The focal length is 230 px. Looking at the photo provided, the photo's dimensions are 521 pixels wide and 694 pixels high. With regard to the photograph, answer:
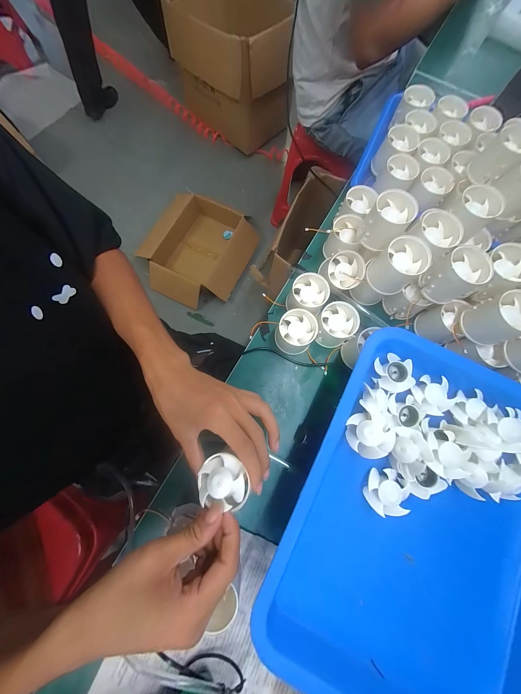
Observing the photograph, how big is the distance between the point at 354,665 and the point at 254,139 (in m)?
1.846

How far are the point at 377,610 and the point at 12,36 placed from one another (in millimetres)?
2717

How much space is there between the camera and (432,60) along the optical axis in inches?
19.35

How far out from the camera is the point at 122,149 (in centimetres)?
135.8

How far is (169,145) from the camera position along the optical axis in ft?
4.436

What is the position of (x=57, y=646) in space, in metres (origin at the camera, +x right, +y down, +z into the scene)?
(-0.143, 0.210, 0.162)

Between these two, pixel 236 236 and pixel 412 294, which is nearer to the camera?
pixel 412 294

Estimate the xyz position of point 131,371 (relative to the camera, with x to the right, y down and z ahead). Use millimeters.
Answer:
(-226, 43, 407)

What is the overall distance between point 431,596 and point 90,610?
1.074 feet

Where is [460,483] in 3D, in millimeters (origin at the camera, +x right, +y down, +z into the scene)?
(207, 141, 238)

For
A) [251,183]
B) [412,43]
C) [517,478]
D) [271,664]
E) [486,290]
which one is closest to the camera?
[271,664]

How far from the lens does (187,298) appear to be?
3.573 ft

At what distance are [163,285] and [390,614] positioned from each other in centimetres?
115.6

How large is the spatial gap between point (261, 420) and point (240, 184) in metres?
1.550

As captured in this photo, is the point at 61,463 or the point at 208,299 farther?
the point at 208,299

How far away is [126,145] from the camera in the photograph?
135.5 cm

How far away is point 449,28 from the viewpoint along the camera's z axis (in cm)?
50.2

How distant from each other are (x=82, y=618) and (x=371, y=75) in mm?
1147

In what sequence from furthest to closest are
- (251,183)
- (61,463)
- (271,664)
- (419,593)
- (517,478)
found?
(251,183) > (61,463) > (419,593) > (517,478) > (271,664)

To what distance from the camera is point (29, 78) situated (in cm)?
134.4

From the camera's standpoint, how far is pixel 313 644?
0.209 metres

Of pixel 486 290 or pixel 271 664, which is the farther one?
pixel 486 290

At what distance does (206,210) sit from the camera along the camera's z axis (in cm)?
116.9
